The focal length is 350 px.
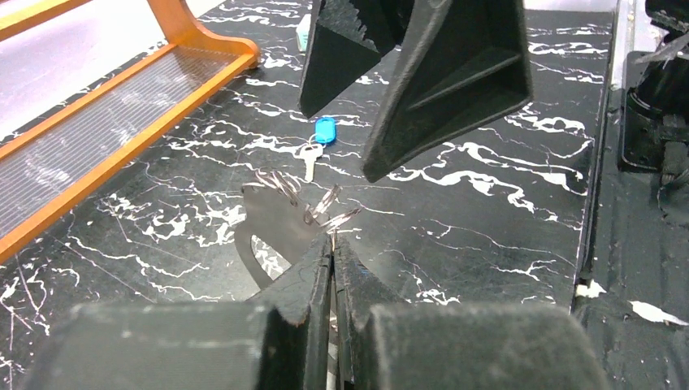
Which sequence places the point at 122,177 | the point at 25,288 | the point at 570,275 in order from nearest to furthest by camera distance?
the point at 570,275 < the point at 25,288 < the point at 122,177

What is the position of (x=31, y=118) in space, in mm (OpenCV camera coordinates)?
(-458, -120, 517)

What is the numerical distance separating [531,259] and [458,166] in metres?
0.11

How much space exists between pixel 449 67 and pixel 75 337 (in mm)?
148

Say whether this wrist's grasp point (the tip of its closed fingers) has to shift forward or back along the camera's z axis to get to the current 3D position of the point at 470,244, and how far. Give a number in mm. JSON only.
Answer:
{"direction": "forward", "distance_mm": 121}

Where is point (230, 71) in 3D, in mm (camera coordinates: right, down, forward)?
(-145, -172, 473)

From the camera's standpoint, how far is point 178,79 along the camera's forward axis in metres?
0.49

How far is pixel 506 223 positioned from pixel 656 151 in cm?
15.5

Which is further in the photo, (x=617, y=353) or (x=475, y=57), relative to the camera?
(x=617, y=353)

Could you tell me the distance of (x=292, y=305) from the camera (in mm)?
74

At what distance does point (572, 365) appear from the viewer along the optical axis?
30 millimetres

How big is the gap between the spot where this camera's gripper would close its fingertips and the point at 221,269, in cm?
17.3

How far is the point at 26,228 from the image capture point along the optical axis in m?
0.32

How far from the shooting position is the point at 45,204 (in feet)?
1.17

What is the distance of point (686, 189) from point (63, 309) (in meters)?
0.51

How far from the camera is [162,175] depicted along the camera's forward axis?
1.249 ft

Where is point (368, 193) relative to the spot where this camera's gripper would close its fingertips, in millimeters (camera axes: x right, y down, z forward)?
(30, -22, 171)

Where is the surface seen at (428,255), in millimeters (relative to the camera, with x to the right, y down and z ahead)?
(70, 44, 270)

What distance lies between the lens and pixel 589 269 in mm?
247

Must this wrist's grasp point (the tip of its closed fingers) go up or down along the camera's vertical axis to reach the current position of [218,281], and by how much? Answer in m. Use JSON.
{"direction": "down", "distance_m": 0.049}

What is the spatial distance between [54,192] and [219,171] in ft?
0.61

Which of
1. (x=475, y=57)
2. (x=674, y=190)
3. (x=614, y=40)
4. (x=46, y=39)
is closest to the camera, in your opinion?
(x=475, y=57)

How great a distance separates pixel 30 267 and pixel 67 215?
62mm

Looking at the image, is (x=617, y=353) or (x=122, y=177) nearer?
(x=617, y=353)

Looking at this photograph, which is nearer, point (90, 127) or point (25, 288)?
point (25, 288)

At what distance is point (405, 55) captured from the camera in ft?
0.45

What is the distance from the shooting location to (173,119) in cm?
41.6
